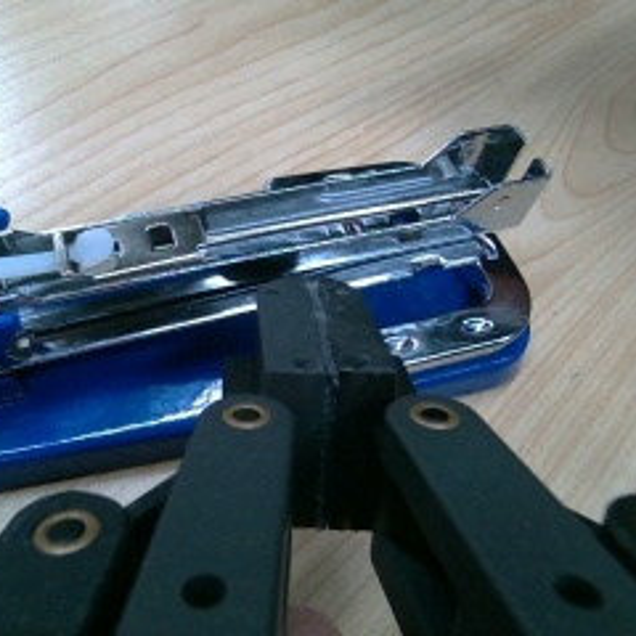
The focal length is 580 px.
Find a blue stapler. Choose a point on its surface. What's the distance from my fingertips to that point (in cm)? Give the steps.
Where the fingertips would meet: pixel (295, 356), depth ≈ 11.4 cm
Blue stapler: pixel (33, 345), depth ≈ 10.0 cm
Forward = object depth − fingertip depth = 10.0 − 11.4 = -1.4 cm
Right of the fingertips ≈ -4.7 cm
Down from the fingertips ≈ -0.3 cm
Total distance = √(forward² + right² + down²) = √((-1.4)² + (-4.7)² + (-0.3)²) = 4.9 cm
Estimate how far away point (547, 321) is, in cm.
13.9
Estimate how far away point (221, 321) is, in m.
0.106
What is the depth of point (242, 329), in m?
0.100
